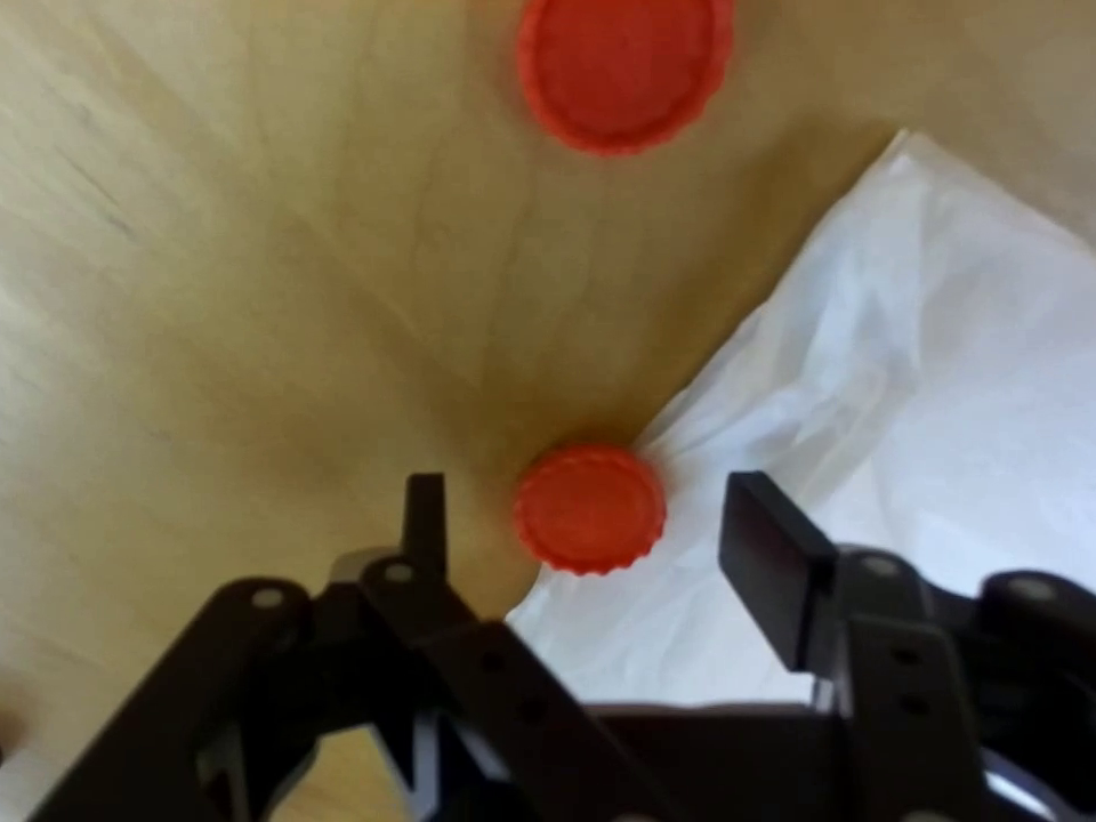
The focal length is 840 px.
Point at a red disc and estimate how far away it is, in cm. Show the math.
Pixel: (591, 510)
Edges: (513, 509), (666, 509)
Size in pixels = 666 - 513 = 153 px
Actual size ≈ 3.3 cm
Distance = focal length · actual size / size in pixels = 840 · 3.3 / 153 = 18.1 cm
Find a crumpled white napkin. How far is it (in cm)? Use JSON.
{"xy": [1015, 412], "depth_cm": 17.4}
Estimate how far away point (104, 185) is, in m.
0.139
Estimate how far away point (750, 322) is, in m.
0.162
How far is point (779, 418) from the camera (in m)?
0.175
